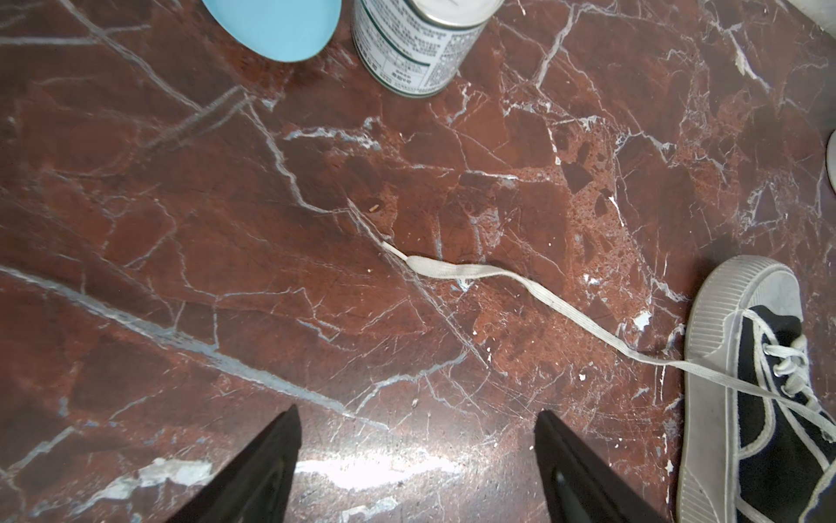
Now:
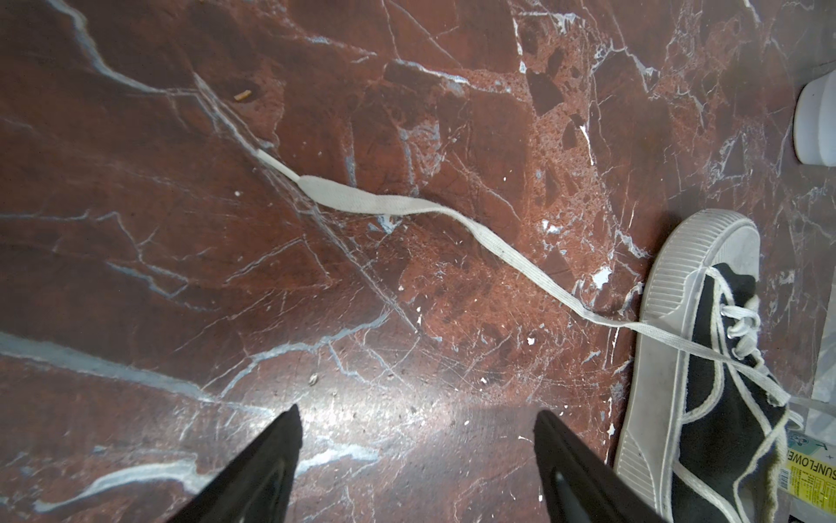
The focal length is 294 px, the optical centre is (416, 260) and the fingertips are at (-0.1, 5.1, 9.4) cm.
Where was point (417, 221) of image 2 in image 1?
[484, 281]
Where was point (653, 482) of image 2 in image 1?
[718, 519]
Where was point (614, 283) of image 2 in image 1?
[655, 325]
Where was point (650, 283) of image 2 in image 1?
[691, 324]
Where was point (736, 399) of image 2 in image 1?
[789, 434]
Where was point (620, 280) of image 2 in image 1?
[661, 322]
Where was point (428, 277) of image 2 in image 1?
[494, 324]
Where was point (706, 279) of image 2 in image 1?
[744, 320]
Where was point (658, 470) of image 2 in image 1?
[721, 506]
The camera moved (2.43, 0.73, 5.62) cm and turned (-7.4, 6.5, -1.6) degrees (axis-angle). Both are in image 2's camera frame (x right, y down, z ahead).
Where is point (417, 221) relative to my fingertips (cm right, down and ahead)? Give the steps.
Same point in image 1: (484, 281)
Lens distortion: small
Without the rotation = (484, 281) rotated by (7.4, -6.5, 1.6) degrees = (449, 244)
Parallax in x = 449 - 417 = 32 px
Pixels from centre = 449 - 416 = 33 px
Depth = (focal length · move right - pixels from centre · move ahead) / parallax = (294 · 2.43 - 33 · 5.62) / 32 = (714.42 - 185.46) / 32 = 528.96 / 32 = 16.5 cm
Right of the camera = (x - centre x) · depth / focal length = (417 - 416) · 16.5 / 294 = 0.1 cm
Down from the camera = (y - centre y) · depth / focal length = (221 - 260) · 16.5 / 294 = -2.2 cm
Offset = (right, down, depth) - fingertips = (0.1, -2.2, 16.5) - (-0.1, 5.1, 9.4) = (0.2, -7.3, 7.1) cm
Would closing now pinch that exact spot? no
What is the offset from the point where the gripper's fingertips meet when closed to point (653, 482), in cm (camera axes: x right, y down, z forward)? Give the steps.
Same point in image 1: (718, 519)
Lens distortion: small
Without the rotation = (718, 519) rotated by (7.4, -6.5, 1.6) degrees = (629, 445)
Parallax in y = 445 - 482 = -37 px
Pixels from centre = 445 - 260 = 185 px
Depth = (focal length · move down - pixels from centre · move ahead) / parallax = (294 · 0.73 - 185 · 5.62) / (-37) = (214.62 - 1039.7) / (-37) = -825.08 / (-37) = 22.3 cm
Right of the camera ≈ 18.1 cm
Down from the camera ≈ 15.8 cm
Offset = (right, down, depth) - fingertips = (18.1, 15.8, 22.3) - (-0.1, 5.1, 9.4) = (18.2, 10.7, 12.9) cm
Would closing now pinch that exact spot? no
